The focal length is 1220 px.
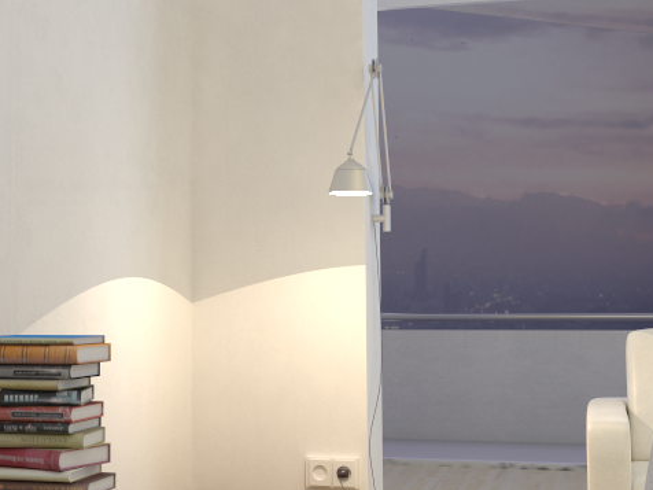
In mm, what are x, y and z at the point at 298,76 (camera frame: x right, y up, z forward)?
(-114, 673, 4843)

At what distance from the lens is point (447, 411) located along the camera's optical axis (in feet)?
27.4

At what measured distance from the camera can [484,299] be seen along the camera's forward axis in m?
12.7

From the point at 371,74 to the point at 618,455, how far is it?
5.58 ft

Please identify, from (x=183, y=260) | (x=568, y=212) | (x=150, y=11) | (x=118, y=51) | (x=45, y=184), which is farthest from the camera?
(x=568, y=212)

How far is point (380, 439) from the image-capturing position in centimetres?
501

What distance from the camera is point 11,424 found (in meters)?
2.69

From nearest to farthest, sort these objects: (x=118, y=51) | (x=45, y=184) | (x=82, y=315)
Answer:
(x=45, y=184) → (x=82, y=315) → (x=118, y=51)

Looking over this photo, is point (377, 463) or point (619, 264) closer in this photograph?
point (377, 463)

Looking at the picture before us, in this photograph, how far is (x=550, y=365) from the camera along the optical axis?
822 centimetres

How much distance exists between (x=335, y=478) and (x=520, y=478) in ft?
7.56

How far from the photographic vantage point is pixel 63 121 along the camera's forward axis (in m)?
3.68

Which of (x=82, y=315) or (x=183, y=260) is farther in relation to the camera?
(x=183, y=260)

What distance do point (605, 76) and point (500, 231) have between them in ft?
7.44

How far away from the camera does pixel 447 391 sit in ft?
27.4

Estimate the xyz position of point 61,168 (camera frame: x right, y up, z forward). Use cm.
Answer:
(-81, 23, 366)

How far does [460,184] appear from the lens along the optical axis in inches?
499

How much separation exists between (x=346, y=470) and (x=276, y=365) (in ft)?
1.59

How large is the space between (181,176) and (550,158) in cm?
898

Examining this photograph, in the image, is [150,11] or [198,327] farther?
[198,327]

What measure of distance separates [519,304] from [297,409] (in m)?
8.44

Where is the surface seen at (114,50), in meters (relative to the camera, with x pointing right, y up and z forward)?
(-0.72, 0.67, 4.11)

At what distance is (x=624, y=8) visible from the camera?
1439 cm
